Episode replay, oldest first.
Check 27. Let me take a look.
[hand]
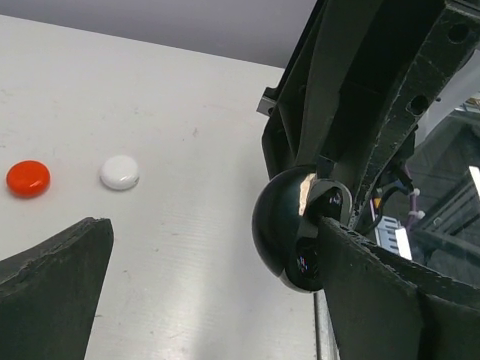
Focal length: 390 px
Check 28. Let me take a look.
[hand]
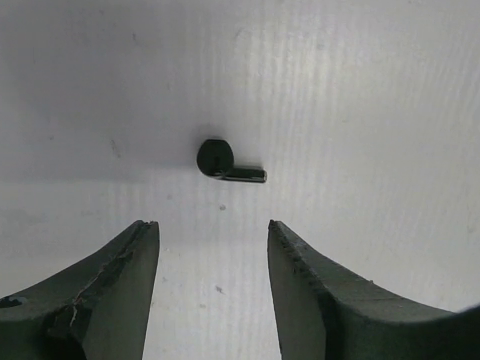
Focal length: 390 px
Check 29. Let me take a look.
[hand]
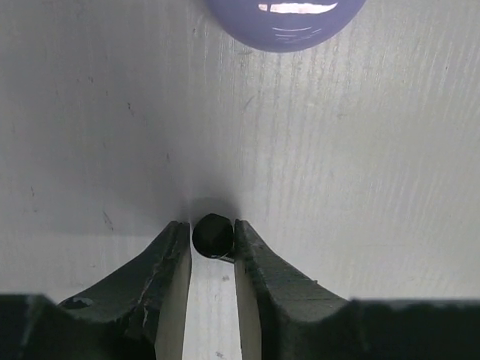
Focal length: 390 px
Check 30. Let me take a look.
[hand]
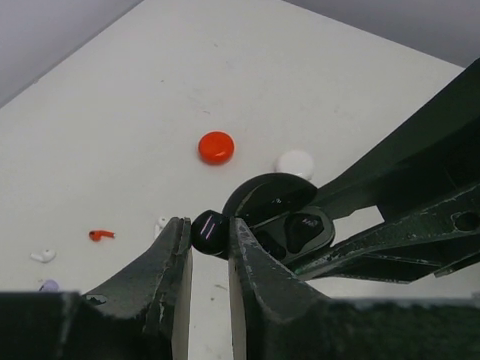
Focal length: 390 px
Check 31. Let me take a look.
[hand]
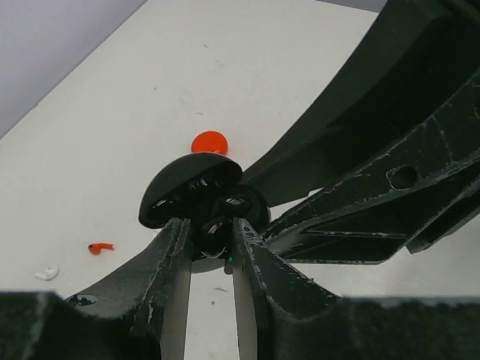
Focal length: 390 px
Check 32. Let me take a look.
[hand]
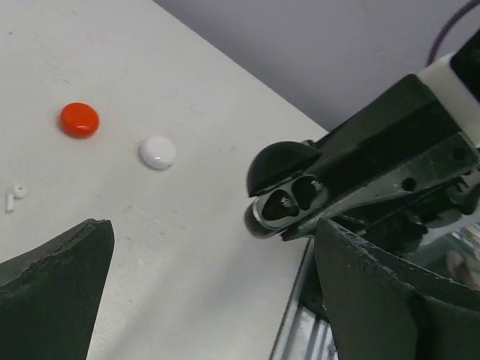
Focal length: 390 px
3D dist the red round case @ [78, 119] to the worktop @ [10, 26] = 189 mm
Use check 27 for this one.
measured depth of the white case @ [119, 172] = 482 mm
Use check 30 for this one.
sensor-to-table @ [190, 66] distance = 639 mm
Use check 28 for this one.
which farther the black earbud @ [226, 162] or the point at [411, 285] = the point at [411, 285]
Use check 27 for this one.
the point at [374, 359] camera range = 96 mm
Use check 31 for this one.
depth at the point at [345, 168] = 197 mm
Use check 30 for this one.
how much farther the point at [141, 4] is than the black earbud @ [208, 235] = 591 mm
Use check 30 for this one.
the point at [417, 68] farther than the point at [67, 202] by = 110 mm
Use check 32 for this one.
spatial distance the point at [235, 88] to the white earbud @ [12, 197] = 424 mm
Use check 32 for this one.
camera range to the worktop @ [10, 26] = 522 mm
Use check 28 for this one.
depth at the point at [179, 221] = 179 mm
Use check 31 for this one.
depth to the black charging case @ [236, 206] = 155 mm
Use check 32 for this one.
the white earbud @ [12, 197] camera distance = 400 mm
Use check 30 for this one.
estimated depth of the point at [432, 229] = 171 mm
